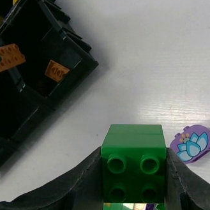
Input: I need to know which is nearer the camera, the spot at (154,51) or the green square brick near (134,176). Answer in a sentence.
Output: Of the spot at (154,51) and the green square brick near (134,176), nearest the camera position is the green square brick near (134,176).
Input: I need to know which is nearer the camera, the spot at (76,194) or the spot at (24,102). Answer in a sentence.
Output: Of the spot at (76,194) and the spot at (24,102), nearest the camera position is the spot at (76,194).
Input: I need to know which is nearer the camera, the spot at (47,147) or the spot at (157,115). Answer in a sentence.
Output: Of the spot at (47,147) and the spot at (157,115), nearest the camera position is the spot at (157,115).
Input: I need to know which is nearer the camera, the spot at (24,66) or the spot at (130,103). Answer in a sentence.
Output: Of the spot at (24,66) and the spot at (130,103), nearest the camera position is the spot at (130,103).
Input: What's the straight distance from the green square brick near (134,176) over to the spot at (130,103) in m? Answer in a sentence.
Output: Measured in 3D, the distance from the green square brick near (134,176) to the spot at (130,103) is 0.30 m.
